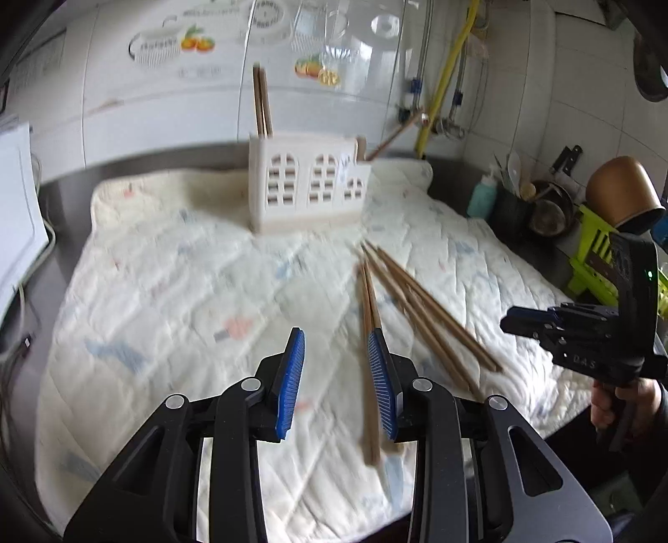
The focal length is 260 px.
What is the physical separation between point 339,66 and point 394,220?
34.8cm

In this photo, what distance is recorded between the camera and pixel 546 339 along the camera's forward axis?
154mm

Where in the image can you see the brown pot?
[622,188]

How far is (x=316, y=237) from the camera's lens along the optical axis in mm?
374

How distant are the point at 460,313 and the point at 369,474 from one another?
21.4 centimetres

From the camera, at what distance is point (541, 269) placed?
1.423ft

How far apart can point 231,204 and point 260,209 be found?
0.131m

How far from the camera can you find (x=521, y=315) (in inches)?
7.41

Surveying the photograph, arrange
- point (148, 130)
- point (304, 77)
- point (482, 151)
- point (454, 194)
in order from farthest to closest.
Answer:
point (454, 194) → point (482, 151) → point (304, 77) → point (148, 130)

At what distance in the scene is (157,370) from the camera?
0.534ft

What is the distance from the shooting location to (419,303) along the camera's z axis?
0.926 feet

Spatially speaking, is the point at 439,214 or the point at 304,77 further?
the point at 439,214

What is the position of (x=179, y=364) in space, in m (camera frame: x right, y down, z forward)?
(-0.131, 0.078, 0.174)

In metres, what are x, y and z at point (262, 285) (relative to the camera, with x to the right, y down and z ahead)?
(-0.081, 0.016, 0.274)

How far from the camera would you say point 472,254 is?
40.7 cm

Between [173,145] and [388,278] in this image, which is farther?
[173,145]

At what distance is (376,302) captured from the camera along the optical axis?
279mm

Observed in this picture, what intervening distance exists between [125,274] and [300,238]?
25.2cm
